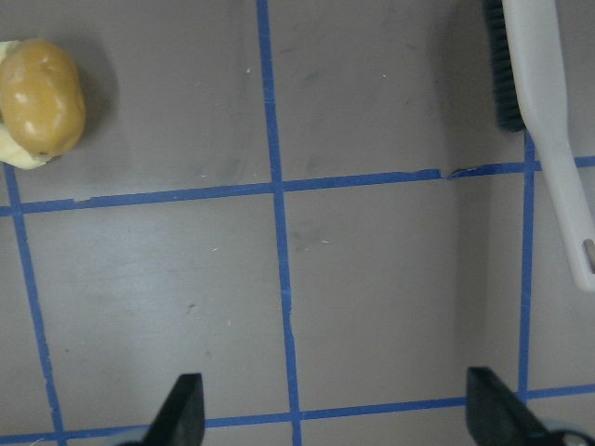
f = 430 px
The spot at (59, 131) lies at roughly 13.6 inches from the camera.
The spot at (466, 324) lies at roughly 17.1 inches from the camera.
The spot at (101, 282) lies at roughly 16.4 inches from the camera.
